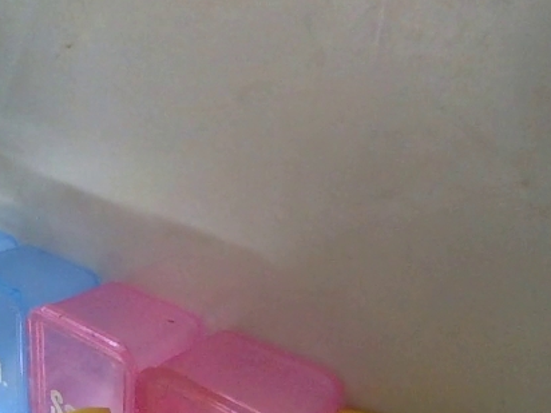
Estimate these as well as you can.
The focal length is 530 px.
<question>Find the distance between the point at (99, 360) and the camera.
1. 4 cm
2. 8 cm</question>
<answer>2</answer>
<question>Is the point at (158, 410) nearer to the point the photo was taken from than the point at (18, 402)?
1. Yes
2. No</question>
<answer>1</answer>
<question>Find which of the point at (76, 376) and the point at (72, 157) lies farther from the camera.
1. the point at (76, 376)
2. the point at (72, 157)</question>
<answer>2</answer>
<question>At what distance from the camera does the point at (252, 405) appear?
1. 34 cm
2. 7 cm
3. 16 cm</question>
<answer>2</answer>
<question>Distance from the point at (158, 410) to the point at (72, 157)?
1. 18 cm
2. 10 cm
3. 6 cm
4. 3 cm</question>
<answer>3</answer>
<question>What's the length of the vector from the point at (186, 404) to the point at (18, 402)?
1. 5 cm
2. 10 cm</question>
<answer>1</answer>
<question>distance camera the point at (186, 404)
1. 8 cm
2. 5 cm</question>
<answer>1</answer>
